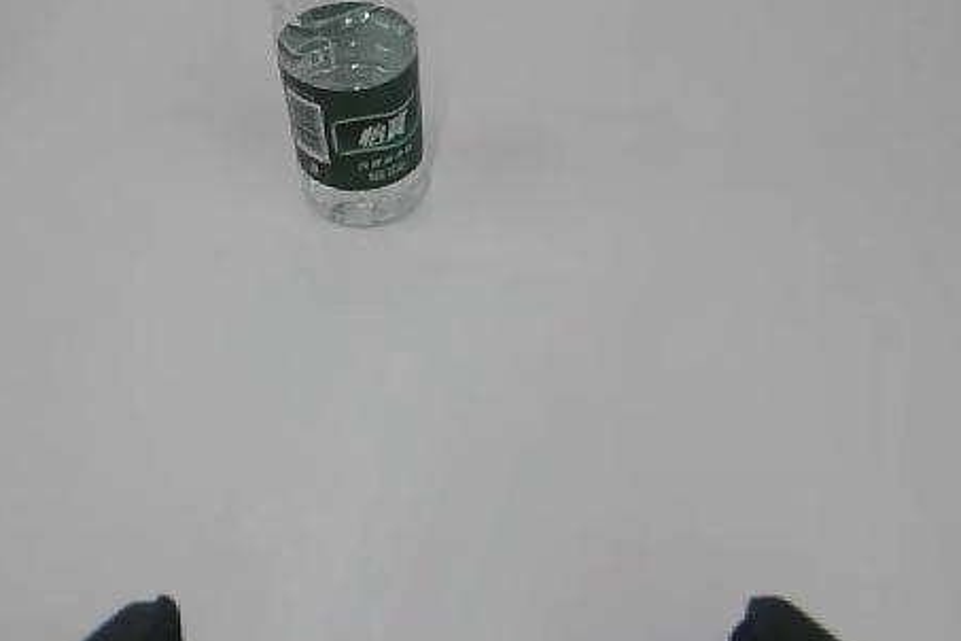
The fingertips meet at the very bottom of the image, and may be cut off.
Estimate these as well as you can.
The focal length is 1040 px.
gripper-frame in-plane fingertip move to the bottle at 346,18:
left: 3.2 centimetres; up: 4.6 centimetres
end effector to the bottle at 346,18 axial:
33.4 centimetres
